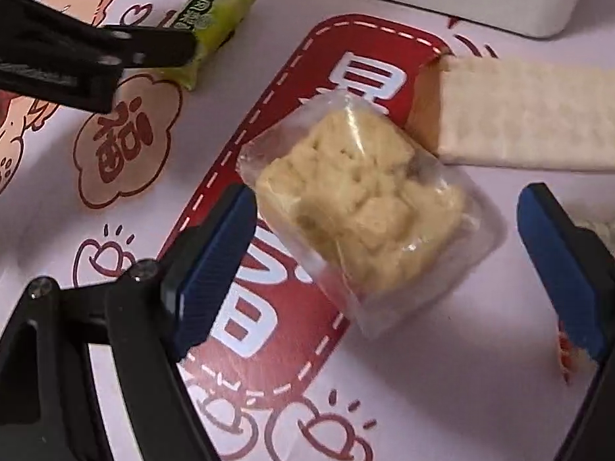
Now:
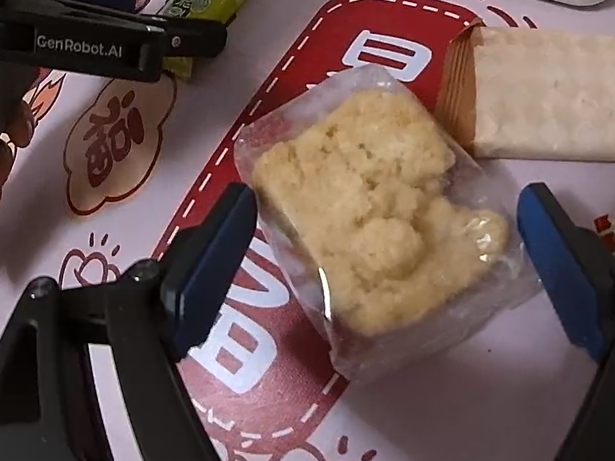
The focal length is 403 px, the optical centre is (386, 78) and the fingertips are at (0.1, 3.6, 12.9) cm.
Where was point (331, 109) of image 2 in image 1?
[318, 123]
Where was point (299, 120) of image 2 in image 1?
[294, 130]
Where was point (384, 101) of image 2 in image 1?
[363, 117]
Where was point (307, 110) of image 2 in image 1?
[300, 122]
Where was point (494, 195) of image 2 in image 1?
[458, 194]
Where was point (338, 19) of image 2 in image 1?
[325, 41]
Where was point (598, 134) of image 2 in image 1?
[540, 147]
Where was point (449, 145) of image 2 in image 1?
[420, 152]
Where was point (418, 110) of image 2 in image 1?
[393, 124]
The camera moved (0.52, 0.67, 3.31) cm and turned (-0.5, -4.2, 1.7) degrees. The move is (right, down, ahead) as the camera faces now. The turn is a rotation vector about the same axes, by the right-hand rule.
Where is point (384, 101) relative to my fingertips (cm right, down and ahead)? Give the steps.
Match in image 1: (363, 117)
Lens distortion: too large to triangulate
Depth by eye ~ 12.8 cm
Right of the camera = (x - centre x) * depth / focal length = (384 - 386) * 12.8 / 403 = -0.1 cm
Down from the camera = (y - centre y) * depth / focal length = (101 - 78) * 12.8 / 403 = 0.7 cm
From the fingertips = (right, down, depth) - fingertips = (-0.1, 0.7, 12.8) - (0.1, 3.6, 12.9) = (-0.2, -2.9, -0.1) cm
Between the fingers? no
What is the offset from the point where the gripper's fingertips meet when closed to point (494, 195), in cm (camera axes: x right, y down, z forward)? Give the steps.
Match in image 1: (458, 194)
Lens distortion: small
With the camera's turn undone = (458, 194) rotated by (0.5, 4.2, -1.7) degrees = (492, 189)
Shift in y = 189 - 195 = -6 px, too small to triangulate
Depth by eye ~ 11.5 cm
Right of the camera ~ 3.3 cm
Down from the camera ~ 3.6 cm
From the fingertips = (right, down, depth) - fingertips = (3.3, 3.6, 11.5) - (0.1, 3.6, 12.9) = (3.2, 0.0, -1.4) cm
Between the fingers? maybe
